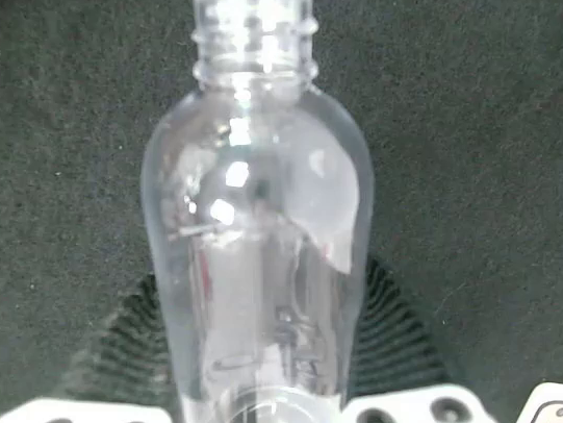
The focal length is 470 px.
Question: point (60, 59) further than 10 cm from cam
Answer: Yep

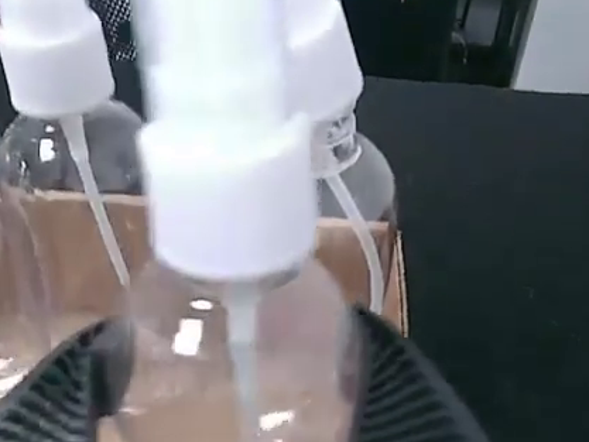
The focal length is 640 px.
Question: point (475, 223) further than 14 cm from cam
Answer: Yep

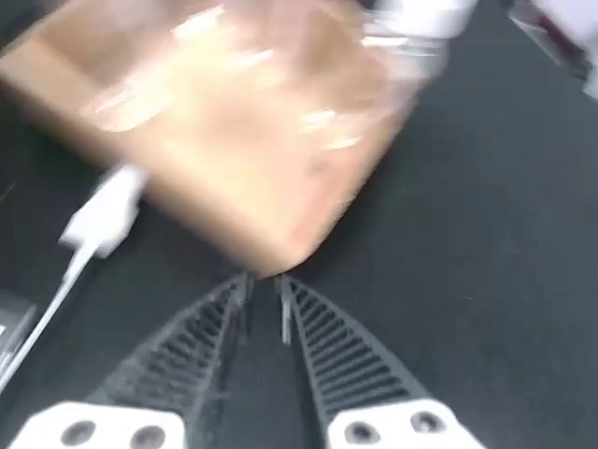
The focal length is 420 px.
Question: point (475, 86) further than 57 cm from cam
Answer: Nope

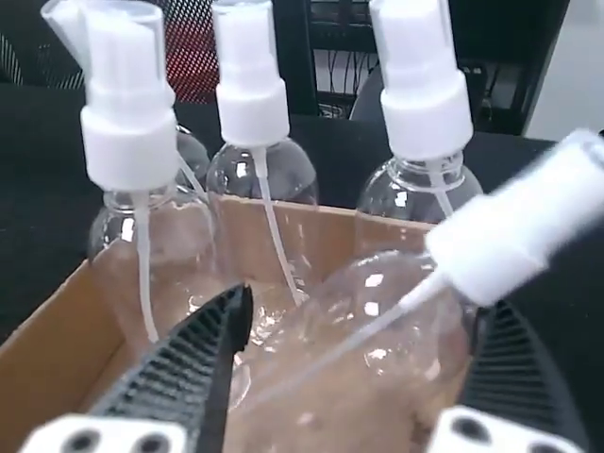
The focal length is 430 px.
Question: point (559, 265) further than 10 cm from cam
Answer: Yep

